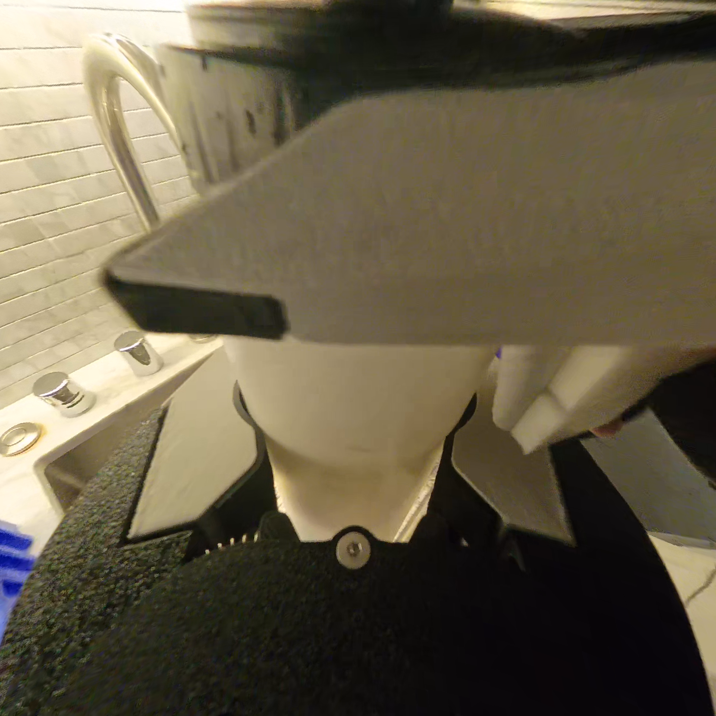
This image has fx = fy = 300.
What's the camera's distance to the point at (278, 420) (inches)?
about 2.7 inches
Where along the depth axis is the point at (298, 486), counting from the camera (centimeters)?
about 8.9 centimeters
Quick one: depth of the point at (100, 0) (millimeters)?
about 319 millimeters
